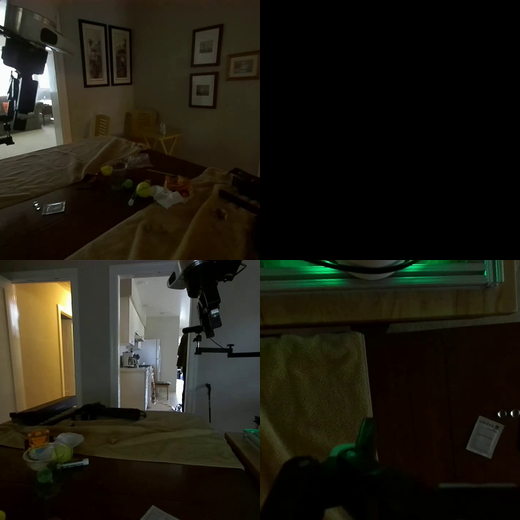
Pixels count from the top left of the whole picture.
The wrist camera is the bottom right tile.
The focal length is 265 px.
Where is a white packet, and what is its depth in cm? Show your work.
Location: (485, 437)
Edges: (478, 454), (491, 420)
Apparent size = sqrt((491 - 478)^2 + (454 - 420)^2) = 36 px
Actual size ≈ 7.7 cm
Depth = focal length * actual size / apparent size = 265 * 7.7 / 36 = 56.7 cm
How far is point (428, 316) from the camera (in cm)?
52.7
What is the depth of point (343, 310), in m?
0.51
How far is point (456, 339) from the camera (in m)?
0.54
